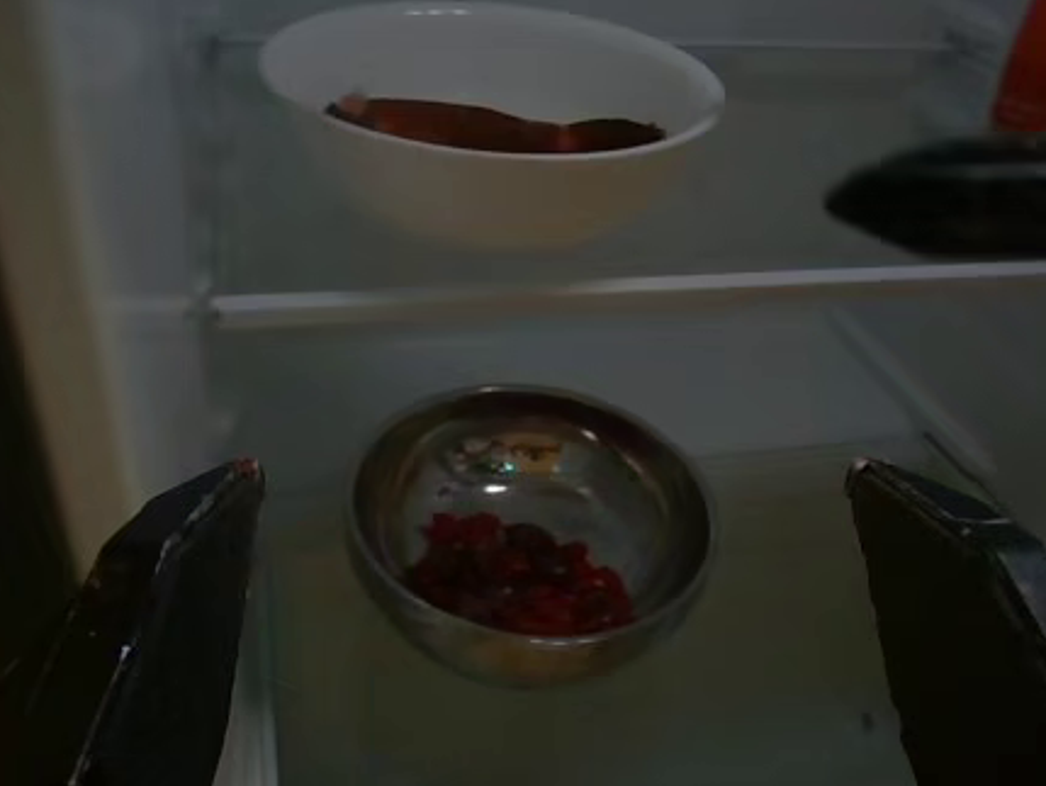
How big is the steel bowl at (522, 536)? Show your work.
Physical span: about 16.1 cm
Edge pixels: (348, 517), (708, 557)
Span in pixels = sqrt((708 - 348)^2 + (557 - 517)^2) = 362 px
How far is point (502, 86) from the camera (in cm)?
37.8
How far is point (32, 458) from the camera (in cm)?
14.7
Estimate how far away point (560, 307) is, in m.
0.312
